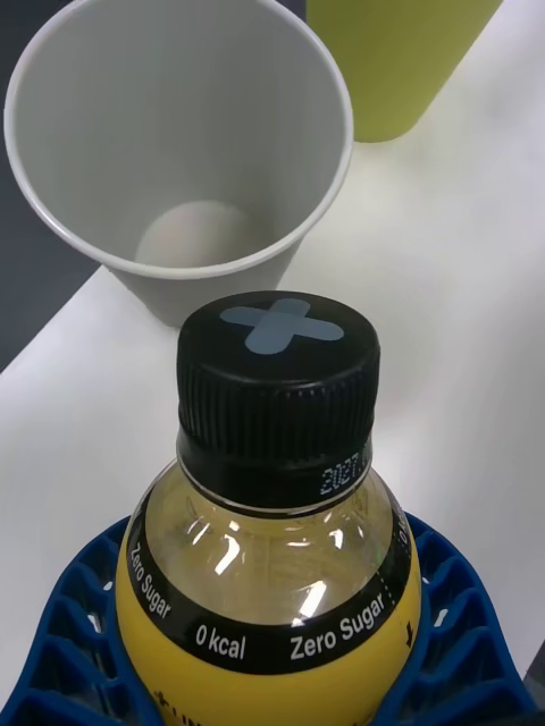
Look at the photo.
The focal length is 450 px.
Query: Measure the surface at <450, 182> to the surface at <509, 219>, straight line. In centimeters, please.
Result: 8.4 cm
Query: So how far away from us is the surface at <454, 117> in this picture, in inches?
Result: 21.8 in
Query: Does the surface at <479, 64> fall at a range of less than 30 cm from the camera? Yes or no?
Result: no
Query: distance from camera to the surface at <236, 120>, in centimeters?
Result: 38.5 cm
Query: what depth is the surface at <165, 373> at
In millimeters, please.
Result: 466 mm
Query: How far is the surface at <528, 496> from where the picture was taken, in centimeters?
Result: 47.3 cm
